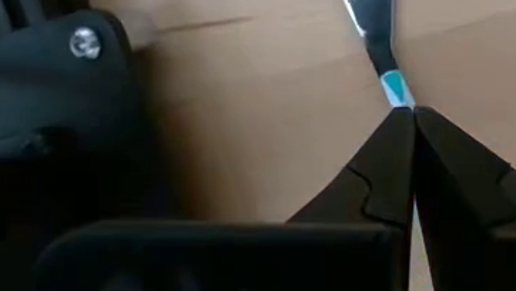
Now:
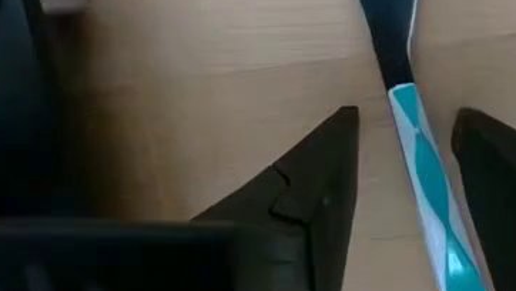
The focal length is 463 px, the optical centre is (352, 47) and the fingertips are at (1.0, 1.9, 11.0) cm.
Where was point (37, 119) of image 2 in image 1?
[137, 122]
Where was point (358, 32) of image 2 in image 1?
[355, 36]
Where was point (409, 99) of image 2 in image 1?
[396, 81]
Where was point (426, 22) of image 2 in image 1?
[403, 22]
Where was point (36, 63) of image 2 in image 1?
[132, 87]
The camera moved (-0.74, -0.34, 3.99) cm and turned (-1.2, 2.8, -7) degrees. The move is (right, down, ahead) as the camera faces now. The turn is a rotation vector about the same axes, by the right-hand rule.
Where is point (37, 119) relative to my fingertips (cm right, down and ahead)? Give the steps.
In image 1: (137, 122)
Lens distortion: small
Corrected for the turn = (137, 122) rotated by (1.2, -2.8, 7) degrees = (102, 85)
Disparity in x = 102 - 37 = 65 px
Pixels from centre = 102 - 352 = -250 px
Depth = (focal length × move right - pixels from centre × move ahead) / disparity = (463 × (-0.74) - (-250) × 3.99) / 65 = (-342.62 - (-997.5)) / 65 = 654.88 / 65 = 10.1 cm
Right of the camera = (x - centre x) × depth / focal length = (37 - 352) × 10.1 / 463 = -6.9 cm
Down from the camera = (y - centre y) × depth / focal length = (119 - 47) × 10.1 / 463 = 1.6 cm
From the fingertips = (right, down, depth) - fingertips = (-6.9, 1.6, 10.1) - (1.0, 1.9, 11.0) = (-7.9, -0.3, -0.9) cm
If I closed now, would that point be between the fingertips? no
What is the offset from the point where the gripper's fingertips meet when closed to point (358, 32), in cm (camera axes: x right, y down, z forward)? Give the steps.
In image 1: (355, 36)
Lens distortion: small
Corrected for the turn = (355, 36) rotated by (1.2, -2.8, 7) degrees = (334, 25)
Disparity in x = 334 - 358 = -24 px
Pixels from centre = 334 - 352 = -18 px
Depth = (focal length × move right - pixels from centre × move ahead) / disparity = (463 × (-0.74) - (-18) × 3.99) / (-24) = (-342.62 - (-71.82)) / (-24) = -270.8 / (-24) = 11.3 cm
Right of the camera = (x - centre x) × depth / focal length = (358 - 352) × 11.3 / 463 = 0.1 cm
Down from the camera = (y - centre y) × depth / focal length = (32 - 47) × 11.3 / 463 = -0.4 cm
From the fingertips = (right, down, depth) - fingertips = (0.1, -0.4, 11.3) - (1.0, 1.9, 11.0) = (-0.9, -2.3, 0.3) cm
If I closed now, would that point be between the fingertips? no
